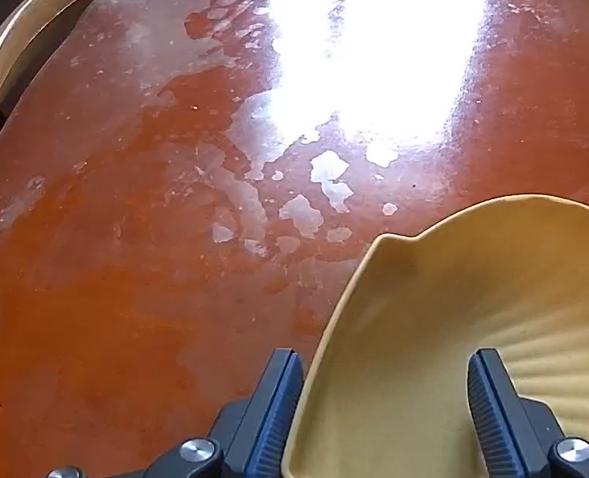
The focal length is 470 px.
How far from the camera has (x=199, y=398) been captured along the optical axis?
134mm

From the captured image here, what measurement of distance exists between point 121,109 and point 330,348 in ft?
0.560

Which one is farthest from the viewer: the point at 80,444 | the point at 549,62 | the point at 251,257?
the point at 549,62

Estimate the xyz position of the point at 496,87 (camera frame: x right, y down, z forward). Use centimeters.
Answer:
(10.4, -8.2, 22.2)

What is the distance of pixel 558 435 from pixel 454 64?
21.4 centimetres

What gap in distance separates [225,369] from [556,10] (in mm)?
347

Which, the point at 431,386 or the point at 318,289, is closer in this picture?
the point at 431,386

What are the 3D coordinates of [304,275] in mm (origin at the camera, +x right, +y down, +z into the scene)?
(3, 12, 158)

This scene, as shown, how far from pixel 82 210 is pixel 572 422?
0.645 ft

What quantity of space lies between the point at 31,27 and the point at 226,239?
1.330 ft

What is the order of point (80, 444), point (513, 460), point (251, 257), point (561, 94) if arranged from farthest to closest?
point (561, 94) → point (251, 257) → point (80, 444) → point (513, 460)

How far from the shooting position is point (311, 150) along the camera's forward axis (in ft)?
0.637

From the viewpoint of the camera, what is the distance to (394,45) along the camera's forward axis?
0.247m

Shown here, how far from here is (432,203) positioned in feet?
0.575

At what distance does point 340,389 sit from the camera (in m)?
0.117

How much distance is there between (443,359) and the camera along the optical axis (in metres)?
0.132

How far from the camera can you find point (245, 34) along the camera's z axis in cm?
25.7

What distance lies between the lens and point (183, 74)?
233 mm

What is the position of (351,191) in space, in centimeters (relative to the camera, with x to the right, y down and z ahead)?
(2.2, -1.9, 18.0)

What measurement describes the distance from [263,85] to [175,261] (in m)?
0.105

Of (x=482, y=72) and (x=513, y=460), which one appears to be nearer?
(x=513, y=460)

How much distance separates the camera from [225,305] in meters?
0.153

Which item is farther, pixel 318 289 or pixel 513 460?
pixel 318 289
